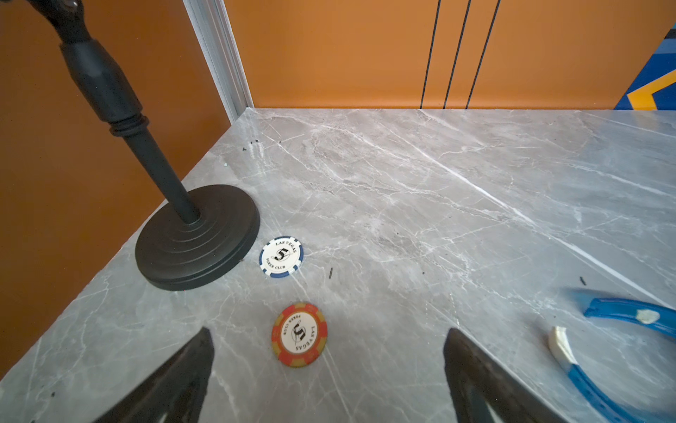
How do I get the round black stand at (197, 238) to the location of the white poker chip at (280, 257)? Answer in camera directions: left/right, up/down, forward/back. Measure in cm. Positive means right and up and forward.
[+7.7, -1.6, -0.4]

Suppose the fingers open to 2 centimetres. Is the white poker chip too wide to slip between them? Write 1 for yes and 0 for no.
1

